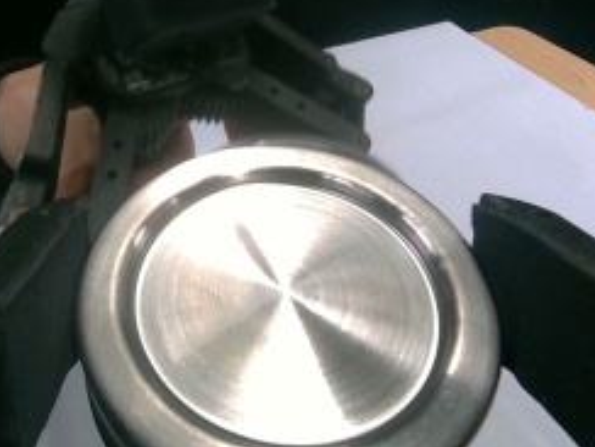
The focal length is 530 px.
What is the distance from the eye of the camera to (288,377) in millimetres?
75

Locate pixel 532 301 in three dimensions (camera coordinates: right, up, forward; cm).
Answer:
(3.5, -1.2, 8.5)

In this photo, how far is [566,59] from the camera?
0.586 metres

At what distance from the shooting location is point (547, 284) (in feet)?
0.271

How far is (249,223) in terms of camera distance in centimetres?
8.8

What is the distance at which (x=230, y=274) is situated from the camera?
83 millimetres

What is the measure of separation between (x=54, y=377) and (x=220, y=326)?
0.084 ft

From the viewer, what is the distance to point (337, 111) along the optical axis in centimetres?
18.5

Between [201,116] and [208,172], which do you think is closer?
[208,172]

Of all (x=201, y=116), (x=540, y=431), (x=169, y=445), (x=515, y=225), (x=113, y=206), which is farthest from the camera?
(x=540, y=431)

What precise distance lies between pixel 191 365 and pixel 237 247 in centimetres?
2.0

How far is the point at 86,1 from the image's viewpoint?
0.150 m

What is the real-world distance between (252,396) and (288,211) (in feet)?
0.103

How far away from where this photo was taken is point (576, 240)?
83mm

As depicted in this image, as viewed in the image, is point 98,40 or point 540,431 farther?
point 540,431

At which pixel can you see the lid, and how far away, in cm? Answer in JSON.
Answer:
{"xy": [291, 308], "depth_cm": 8.1}

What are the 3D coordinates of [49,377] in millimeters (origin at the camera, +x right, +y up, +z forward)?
(-35, -22, 73)

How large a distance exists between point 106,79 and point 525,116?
0.425m
